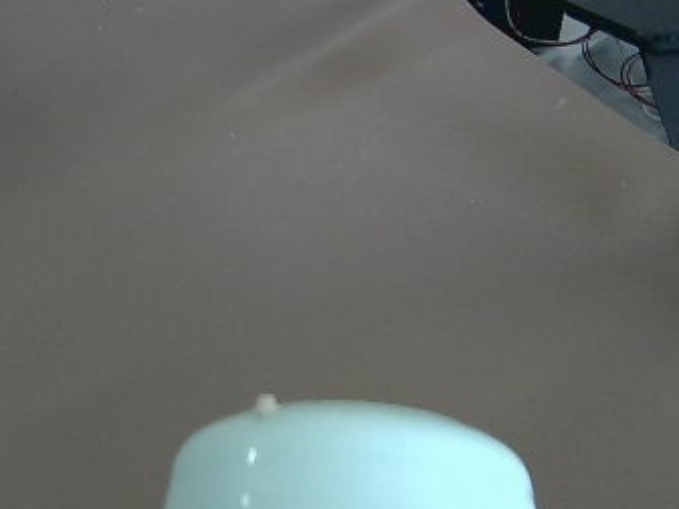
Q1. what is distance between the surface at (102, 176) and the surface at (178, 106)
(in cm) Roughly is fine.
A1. about 8 centimetres

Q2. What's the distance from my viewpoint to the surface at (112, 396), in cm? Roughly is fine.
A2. about 51 centimetres

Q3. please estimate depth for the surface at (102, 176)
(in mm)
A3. about 629 millimetres

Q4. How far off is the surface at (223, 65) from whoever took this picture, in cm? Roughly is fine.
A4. about 70 centimetres

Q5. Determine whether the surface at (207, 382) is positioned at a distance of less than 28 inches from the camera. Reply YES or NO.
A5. YES

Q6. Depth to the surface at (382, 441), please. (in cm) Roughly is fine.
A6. about 13 centimetres

